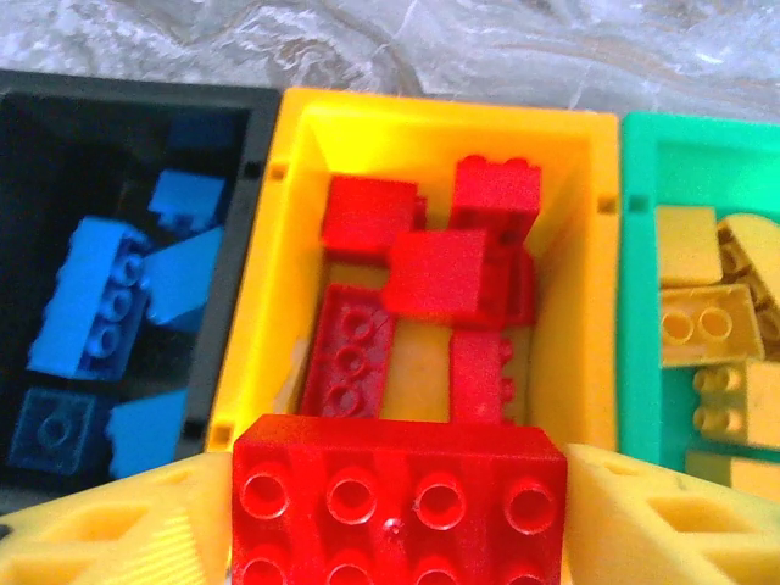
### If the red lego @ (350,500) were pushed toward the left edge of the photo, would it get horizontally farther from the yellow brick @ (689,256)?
yes

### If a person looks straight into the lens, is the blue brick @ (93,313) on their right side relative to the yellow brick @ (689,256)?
yes

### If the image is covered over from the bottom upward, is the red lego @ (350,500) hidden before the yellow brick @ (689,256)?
yes

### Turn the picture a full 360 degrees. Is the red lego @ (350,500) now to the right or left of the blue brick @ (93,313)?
right

